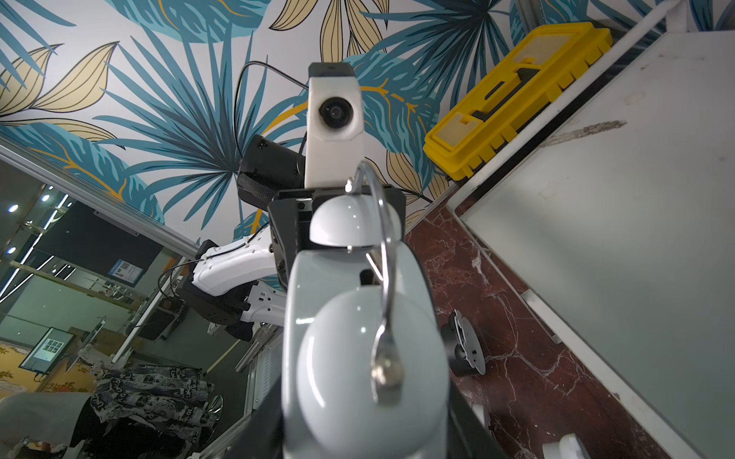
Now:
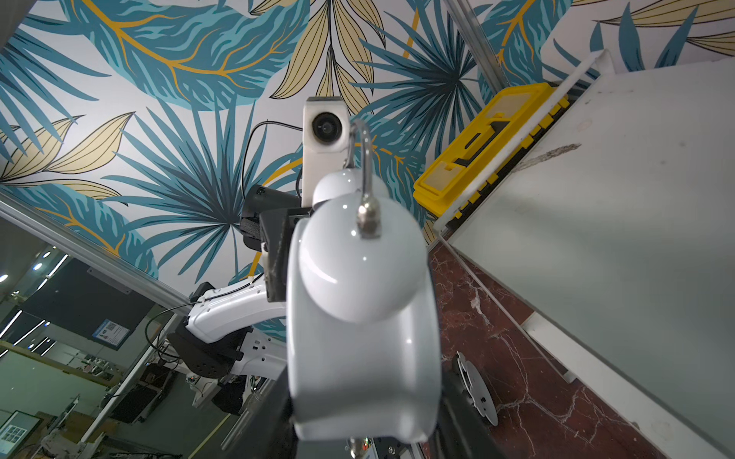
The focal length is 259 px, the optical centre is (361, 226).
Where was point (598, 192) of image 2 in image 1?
[637, 186]
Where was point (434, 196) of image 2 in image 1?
[446, 152]
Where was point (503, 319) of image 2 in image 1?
[501, 281]
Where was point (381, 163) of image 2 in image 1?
[391, 111]
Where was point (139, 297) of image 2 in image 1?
[147, 240]
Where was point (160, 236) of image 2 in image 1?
[162, 182]
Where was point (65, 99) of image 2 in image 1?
[38, 23]
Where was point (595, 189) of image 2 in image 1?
[633, 182]
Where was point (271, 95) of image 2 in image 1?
[271, 26]
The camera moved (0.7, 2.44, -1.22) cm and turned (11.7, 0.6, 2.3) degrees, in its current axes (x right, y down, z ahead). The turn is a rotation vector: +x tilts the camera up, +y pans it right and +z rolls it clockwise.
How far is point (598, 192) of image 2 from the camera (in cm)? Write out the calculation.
In image 1: (637, 186)
Lens distortion: small
With the camera's turn undone = (637, 186) rotated by (-11.7, -0.6, -2.3) degrees = (627, 229)
Shift in y = 229 − 192 = 37 px
Pixels from centre = 229 − 226 = 3 px
Depth = (focal length × move down − pixels from centre × move ahead) ÷ shift = (259 × 2.44 − 3 × (-1.22)) ÷ 37 = (631.96 − (-3.66)) ÷ 37 = 635.62 ÷ 37 = 17.2 cm
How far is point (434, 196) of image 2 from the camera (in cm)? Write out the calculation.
In image 1: (446, 152)
Lens distortion: small
With the camera's turn undone = (446, 152) rotated by (-11.7, -0.6, -2.3) degrees = (438, 204)
Shift in y = 204 − 196 = 8 px, too small to triangulate
Estimated depth ≈ 59.4 cm
